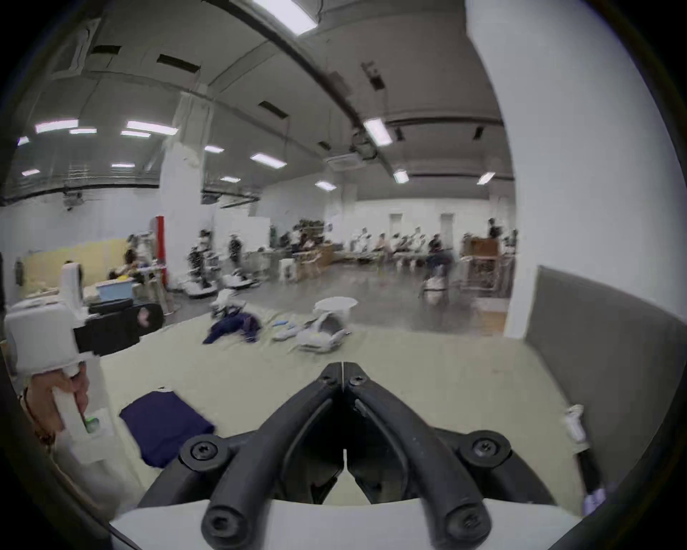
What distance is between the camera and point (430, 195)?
22.870 ft

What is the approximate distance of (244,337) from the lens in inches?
35.57

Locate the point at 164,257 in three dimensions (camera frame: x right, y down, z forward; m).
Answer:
(-3.801, -0.391, 3.196)

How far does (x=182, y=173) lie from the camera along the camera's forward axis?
320.6cm

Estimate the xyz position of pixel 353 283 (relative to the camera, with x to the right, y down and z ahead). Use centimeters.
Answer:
(22.4, 17.9, 454.2)

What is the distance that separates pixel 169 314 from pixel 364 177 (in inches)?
308.88

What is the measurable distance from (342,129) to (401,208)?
368.7cm

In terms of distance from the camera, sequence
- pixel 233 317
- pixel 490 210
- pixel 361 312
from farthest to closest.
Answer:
pixel 490 210 > pixel 361 312 > pixel 233 317

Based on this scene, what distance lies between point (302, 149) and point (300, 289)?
506.8 cm

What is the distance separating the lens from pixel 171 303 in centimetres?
280.7

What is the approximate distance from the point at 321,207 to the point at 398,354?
8.193 metres

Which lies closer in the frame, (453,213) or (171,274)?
(171,274)

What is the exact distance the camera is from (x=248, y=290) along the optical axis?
3.868 m

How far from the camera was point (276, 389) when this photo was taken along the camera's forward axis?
568 mm

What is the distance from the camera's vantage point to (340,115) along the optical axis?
17.148 ft

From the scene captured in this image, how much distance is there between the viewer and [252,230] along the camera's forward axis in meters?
5.343

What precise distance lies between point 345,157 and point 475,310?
15.989 ft

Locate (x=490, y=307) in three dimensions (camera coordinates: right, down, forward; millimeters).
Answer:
(2199, 475, 2529)

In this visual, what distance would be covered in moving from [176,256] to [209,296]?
1.360 meters

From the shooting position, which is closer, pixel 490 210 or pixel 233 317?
pixel 233 317

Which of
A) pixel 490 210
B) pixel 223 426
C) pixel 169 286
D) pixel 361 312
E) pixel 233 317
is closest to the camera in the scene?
pixel 223 426

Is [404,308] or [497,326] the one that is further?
[404,308]

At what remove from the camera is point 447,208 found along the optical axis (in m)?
6.819
